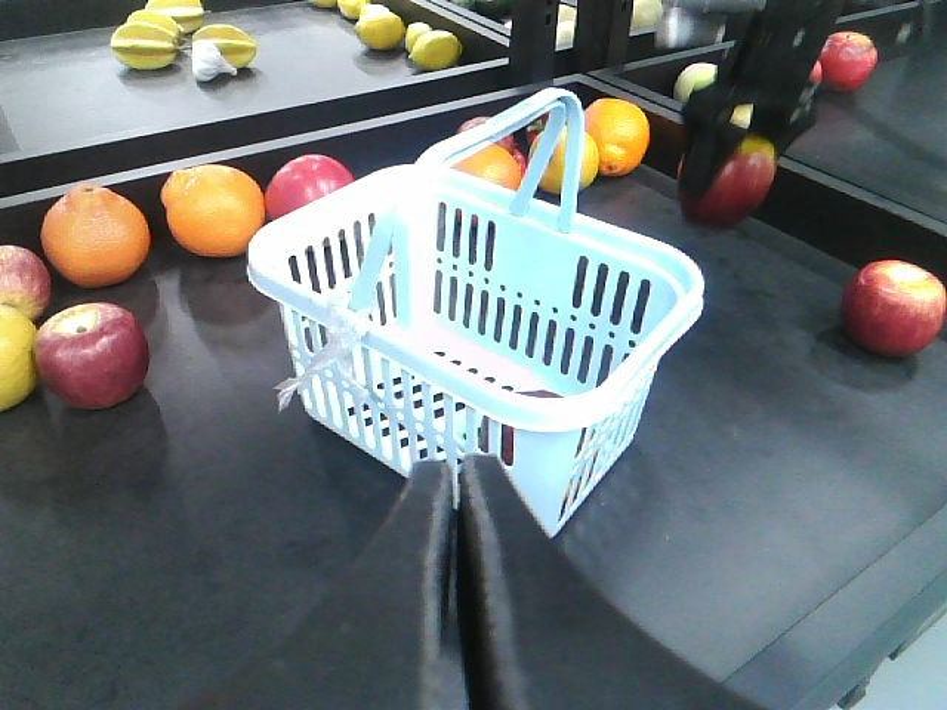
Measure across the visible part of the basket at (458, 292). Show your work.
True size ≈ 28.8 cm
Opposite edges: (373, 174), (594, 483)
Size in the image = sqrt((594 - 373)^2 + (483 - 174)^2) = 380 px
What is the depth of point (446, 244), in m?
0.608
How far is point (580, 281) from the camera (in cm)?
56.5
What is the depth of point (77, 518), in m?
0.497
